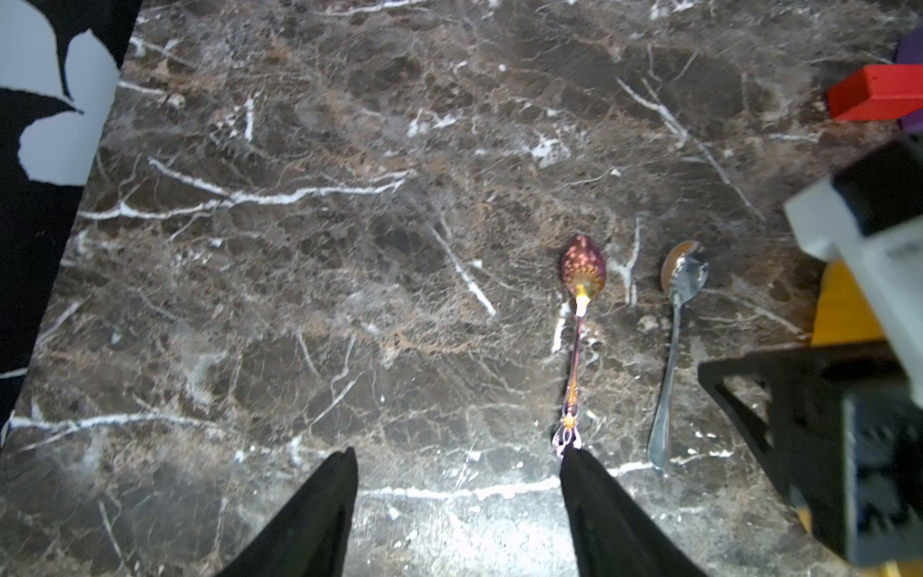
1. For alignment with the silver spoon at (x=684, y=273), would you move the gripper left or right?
Right.
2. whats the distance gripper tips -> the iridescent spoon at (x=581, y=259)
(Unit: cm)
20.3cm.
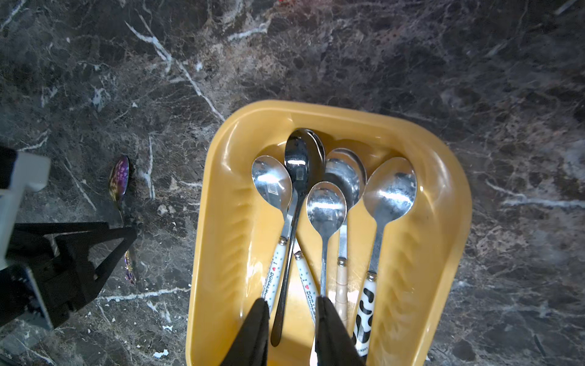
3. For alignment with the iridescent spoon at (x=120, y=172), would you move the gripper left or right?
Left.
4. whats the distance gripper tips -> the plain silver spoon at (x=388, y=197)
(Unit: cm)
11.0cm.
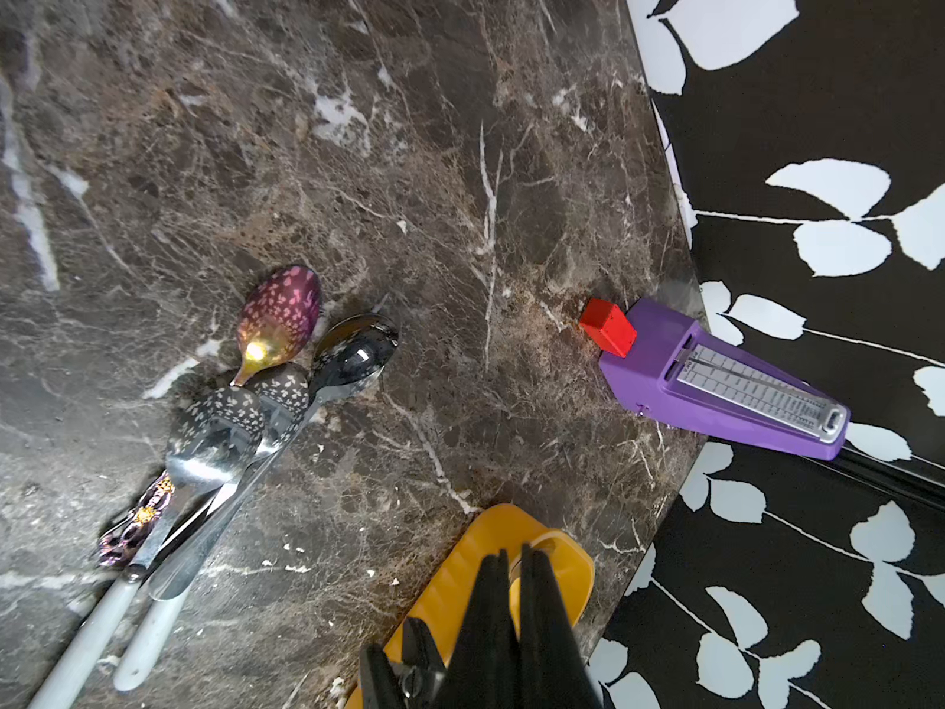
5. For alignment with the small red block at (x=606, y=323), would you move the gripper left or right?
Right.
